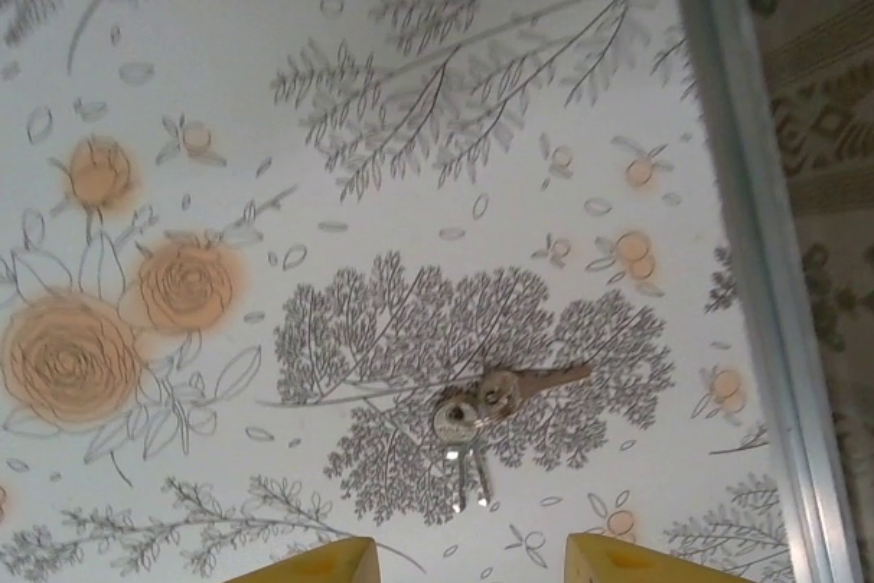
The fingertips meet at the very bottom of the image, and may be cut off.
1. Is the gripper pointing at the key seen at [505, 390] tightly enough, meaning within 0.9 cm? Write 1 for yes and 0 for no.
0
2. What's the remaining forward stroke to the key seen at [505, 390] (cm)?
9.2 cm
